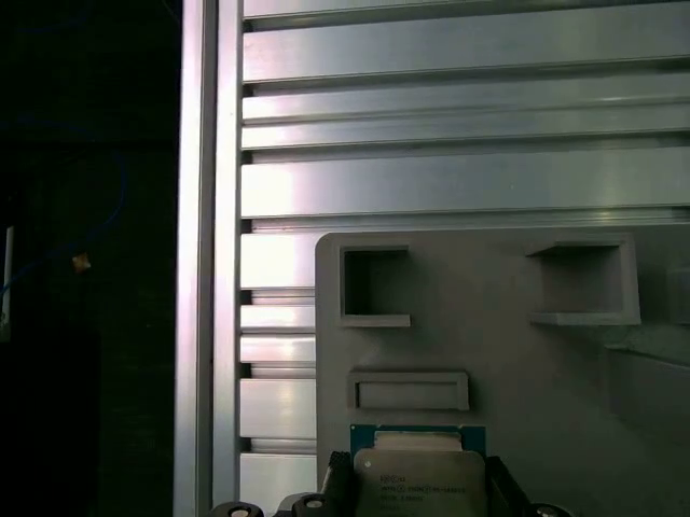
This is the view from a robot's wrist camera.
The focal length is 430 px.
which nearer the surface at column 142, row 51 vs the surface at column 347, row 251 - the surface at column 347, row 251
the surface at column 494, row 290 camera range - 22.1 cm
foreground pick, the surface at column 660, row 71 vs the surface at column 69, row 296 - the surface at column 660, row 71
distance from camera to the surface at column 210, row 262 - 23.7 cm
